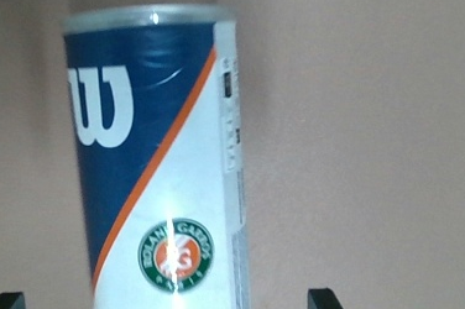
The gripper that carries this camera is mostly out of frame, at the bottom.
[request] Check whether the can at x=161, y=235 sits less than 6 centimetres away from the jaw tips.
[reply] Yep
